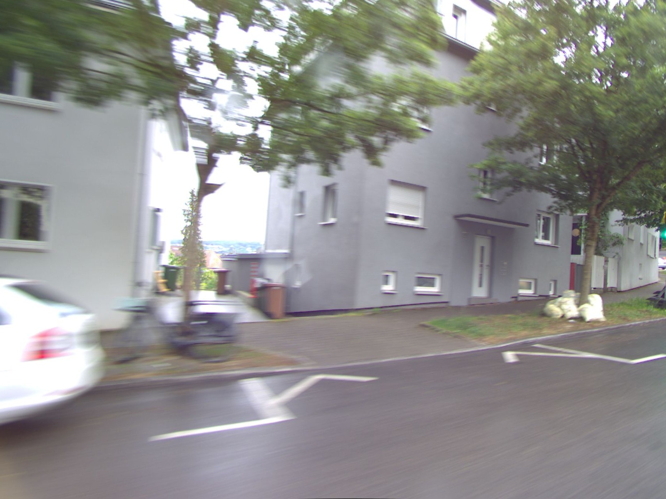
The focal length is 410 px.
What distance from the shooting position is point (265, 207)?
20.1 m

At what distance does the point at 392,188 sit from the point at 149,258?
795 cm

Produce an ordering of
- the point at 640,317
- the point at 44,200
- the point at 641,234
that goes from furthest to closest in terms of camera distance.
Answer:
the point at 641,234
the point at 640,317
the point at 44,200

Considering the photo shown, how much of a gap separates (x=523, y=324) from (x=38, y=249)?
10.8 metres

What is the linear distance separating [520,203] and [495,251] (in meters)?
2.16

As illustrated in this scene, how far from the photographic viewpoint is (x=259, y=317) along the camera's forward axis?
1050 cm

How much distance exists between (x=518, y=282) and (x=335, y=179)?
309 inches

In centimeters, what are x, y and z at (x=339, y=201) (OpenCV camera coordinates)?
(21, -143, 1253)

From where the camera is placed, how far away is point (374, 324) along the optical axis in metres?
9.55

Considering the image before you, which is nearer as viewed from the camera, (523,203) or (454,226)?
(454,226)

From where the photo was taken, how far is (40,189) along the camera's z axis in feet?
36.3

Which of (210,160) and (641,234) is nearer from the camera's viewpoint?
(210,160)

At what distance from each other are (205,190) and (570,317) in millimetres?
9326

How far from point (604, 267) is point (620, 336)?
12.2m

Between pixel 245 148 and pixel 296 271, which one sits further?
pixel 296 271

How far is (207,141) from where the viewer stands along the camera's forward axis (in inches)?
268

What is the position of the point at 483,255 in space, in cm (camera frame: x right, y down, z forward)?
(527, 19, 1408)

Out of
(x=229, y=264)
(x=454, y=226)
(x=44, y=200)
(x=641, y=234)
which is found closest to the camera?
(x=44, y=200)

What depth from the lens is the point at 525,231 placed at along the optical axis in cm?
1484

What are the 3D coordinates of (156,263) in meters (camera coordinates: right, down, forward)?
(-6.19, 0.49, 14.72)

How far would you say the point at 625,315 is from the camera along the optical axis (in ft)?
35.1

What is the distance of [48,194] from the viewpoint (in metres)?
8.97

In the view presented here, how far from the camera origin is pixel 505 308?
12075 mm
